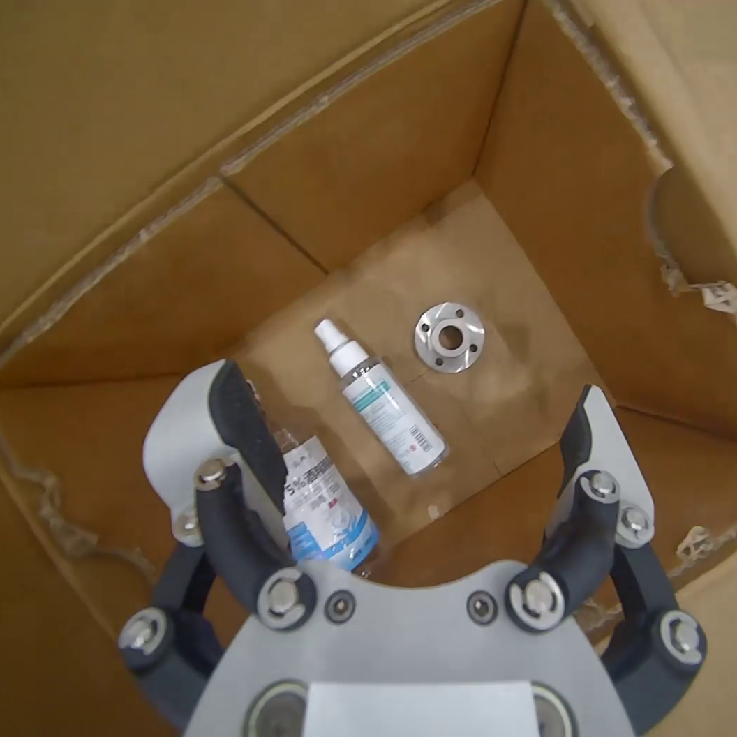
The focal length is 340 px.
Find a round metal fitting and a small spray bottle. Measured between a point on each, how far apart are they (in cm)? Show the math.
Round metal fitting: at (449, 333), depth ≈ 26.6 cm
Small spray bottle: at (375, 392), depth ≈ 24.0 cm
Difference across the image ≈ 7.2 cm
Depth difference = 26.6 - 24.0 = 2.6 cm
Straight-line distance = √(difference across the image² + depth difference²) = √(7.2² + 2.6²) = 7.7 cm
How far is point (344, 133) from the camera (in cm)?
14.7
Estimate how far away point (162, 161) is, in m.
0.117
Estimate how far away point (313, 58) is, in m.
0.114
